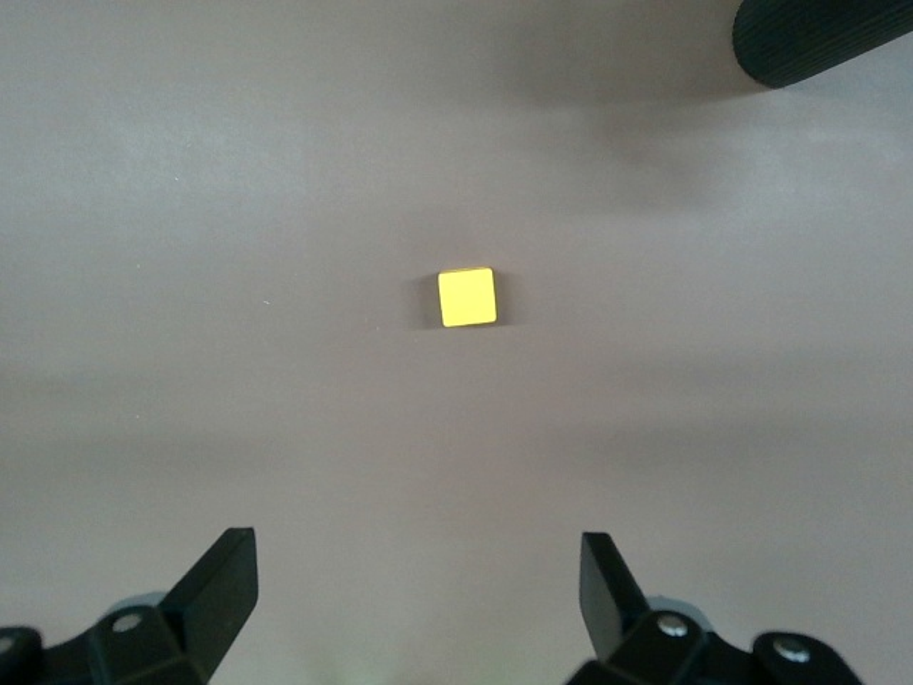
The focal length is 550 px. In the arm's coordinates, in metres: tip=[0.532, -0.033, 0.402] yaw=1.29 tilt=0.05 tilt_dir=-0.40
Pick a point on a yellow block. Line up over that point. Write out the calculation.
Yellow block: at (467, 288)
Going straight down, the gripper lands at: (448, 337)
Error right in the image ~ 0.020 m
Error up in the image ~ 0.052 m
Image right, in the arm's axes = (cos(yaw), sin(yaw)) = (cos(1.29), sin(1.29)) = (0.277, 0.961)
Image up, in the arm's axes = (-sin(yaw), cos(yaw)) = (-0.961, 0.277)
Move = error right * image right + error up * image up = 0.020 * (0.277, 0.961) + 0.052 * (-0.961, 0.277) = (-0.044, 0.034) m
New position = tip + move = (0.532, -0.033) + (-0.044, 0.034) = (0.488, 0.001) m
Distance to move = sqrt((-0.044)**2 + 0.034**2) = 0.056 m
Lined up before the move (within 0.02 m)? 0.056 >= 0.02, so no
